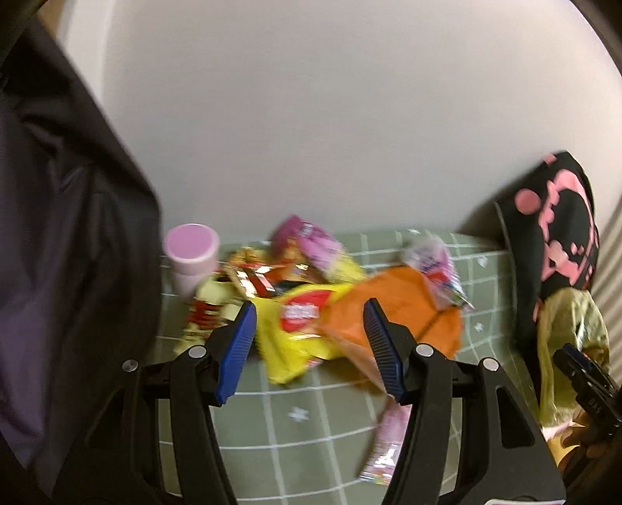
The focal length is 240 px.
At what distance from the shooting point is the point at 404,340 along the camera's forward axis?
0.271 feet

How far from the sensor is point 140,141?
16.7cm

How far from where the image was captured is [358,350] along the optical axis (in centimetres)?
16.8

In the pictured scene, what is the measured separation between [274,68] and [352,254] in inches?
8.64

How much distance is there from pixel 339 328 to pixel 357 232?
0.476ft

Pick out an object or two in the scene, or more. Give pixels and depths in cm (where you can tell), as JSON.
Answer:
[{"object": "pink wrapper", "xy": [383, 451]}, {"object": "yellow packet", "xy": [301, 311], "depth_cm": 19.1}]

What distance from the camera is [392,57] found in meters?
0.151

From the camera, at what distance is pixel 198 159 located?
0.645ft

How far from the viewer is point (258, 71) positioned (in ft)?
0.496

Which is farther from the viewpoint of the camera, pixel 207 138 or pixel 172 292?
pixel 172 292

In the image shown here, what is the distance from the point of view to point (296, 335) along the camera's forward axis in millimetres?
181

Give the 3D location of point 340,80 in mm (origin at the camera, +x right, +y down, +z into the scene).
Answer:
(28, -145, 166)

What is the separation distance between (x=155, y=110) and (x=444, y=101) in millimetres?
280

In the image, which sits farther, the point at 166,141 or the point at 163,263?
the point at 163,263

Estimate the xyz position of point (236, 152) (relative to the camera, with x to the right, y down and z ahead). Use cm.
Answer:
(-6.6, -9.0, 20.0)

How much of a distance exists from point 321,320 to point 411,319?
0.323 feet

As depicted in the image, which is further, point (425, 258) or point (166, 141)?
point (425, 258)

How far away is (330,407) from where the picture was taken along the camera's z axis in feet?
0.590
